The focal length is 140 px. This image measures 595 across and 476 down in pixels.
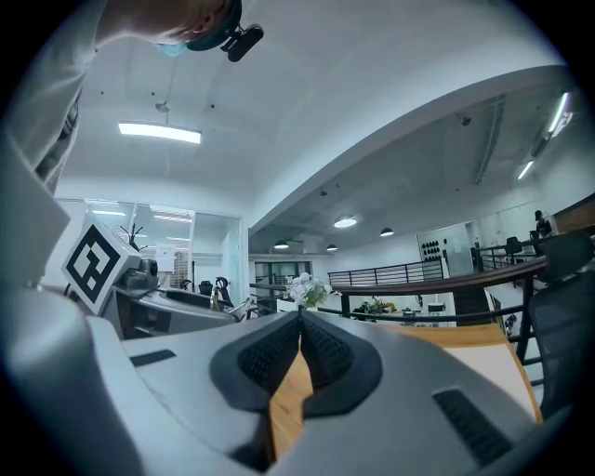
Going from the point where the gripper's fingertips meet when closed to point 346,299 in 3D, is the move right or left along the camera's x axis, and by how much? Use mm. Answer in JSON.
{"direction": "right", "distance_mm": 392}

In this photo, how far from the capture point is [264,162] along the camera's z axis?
8.706 feet

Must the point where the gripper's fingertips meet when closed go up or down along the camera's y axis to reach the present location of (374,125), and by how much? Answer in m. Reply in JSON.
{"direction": "up", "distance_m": 1.034}

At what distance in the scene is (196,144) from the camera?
2.010m

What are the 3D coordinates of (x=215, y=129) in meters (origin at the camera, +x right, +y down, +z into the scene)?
(-1.520, -1.978, 1.858)

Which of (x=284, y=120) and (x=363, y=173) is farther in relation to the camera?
(x=363, y=173)

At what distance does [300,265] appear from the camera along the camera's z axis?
6.866 metres

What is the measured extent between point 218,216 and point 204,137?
61.16 inches

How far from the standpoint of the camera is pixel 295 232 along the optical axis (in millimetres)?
6312

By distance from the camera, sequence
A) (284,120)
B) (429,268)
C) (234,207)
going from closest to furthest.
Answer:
(284,120), (234,207), (429,268)

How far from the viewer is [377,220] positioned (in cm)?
577.6

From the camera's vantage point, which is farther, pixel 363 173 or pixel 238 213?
pixel 363 173

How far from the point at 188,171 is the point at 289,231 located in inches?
176.24

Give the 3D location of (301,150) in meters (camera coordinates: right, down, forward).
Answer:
(0.007, -1.233, 1.697)

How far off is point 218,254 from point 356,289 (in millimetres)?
4857

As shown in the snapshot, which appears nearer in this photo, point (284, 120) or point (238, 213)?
point (284, 120)

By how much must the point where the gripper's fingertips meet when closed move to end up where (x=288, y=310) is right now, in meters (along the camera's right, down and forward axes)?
(-0.123, 0.663, 1.263)

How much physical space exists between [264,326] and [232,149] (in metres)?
3.269

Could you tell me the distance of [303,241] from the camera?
19.590ft

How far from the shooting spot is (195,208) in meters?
2.299

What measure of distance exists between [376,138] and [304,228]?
548.4cm

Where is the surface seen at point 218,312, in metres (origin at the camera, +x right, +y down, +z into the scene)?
(-0.082, 0.071, 0.119)

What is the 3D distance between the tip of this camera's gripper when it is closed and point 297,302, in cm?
51.2

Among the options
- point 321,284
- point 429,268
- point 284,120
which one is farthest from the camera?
point 429,268

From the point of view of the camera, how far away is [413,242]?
4.963 metres

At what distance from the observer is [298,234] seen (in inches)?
245.73

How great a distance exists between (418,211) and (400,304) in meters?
3.928
